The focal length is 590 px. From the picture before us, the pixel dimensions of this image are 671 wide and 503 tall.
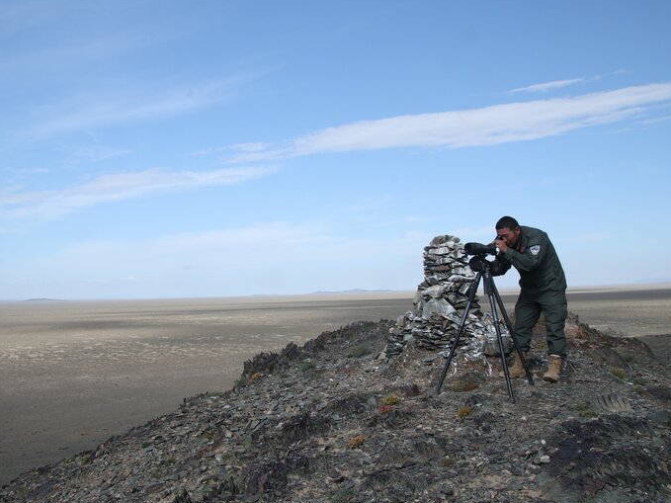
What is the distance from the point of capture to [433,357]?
471 inches

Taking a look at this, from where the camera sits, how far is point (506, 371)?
9.54 m

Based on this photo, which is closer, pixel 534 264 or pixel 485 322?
pixel 534 264

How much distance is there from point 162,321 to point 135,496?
2323 inches

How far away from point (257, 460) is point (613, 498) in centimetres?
508

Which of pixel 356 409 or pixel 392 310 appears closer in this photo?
pixel 356 409

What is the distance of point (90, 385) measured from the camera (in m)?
23.6

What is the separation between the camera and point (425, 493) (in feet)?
23.8

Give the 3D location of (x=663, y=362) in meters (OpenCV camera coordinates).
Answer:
(8.30, 2.81, 15.29)

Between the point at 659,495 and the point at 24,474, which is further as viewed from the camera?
the point at 24,474

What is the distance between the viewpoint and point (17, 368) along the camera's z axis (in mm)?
28961

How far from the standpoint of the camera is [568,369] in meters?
10.9

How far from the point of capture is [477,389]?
34.0 ft

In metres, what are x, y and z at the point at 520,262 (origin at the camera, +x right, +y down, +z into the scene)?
(2.92, 0.17, 9.49)

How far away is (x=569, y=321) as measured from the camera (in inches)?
593

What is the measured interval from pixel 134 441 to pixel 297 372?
414 centimetres

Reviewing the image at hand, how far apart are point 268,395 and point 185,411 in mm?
1974

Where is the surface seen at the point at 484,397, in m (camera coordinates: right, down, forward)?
(2.45, 2.40, 9.83)

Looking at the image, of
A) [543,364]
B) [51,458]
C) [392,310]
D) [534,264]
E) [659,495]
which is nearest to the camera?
[659,495]

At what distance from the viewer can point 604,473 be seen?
686 cm

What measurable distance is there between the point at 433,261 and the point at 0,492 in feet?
32.1

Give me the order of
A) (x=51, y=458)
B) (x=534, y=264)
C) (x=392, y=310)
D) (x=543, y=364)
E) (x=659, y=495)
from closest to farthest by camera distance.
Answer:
(x=659, y=495)
(x=534, y=264)
(x=543, y=364)
(x=51, y=458)
(x=392, y=310)

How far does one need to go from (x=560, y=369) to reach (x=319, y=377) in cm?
517
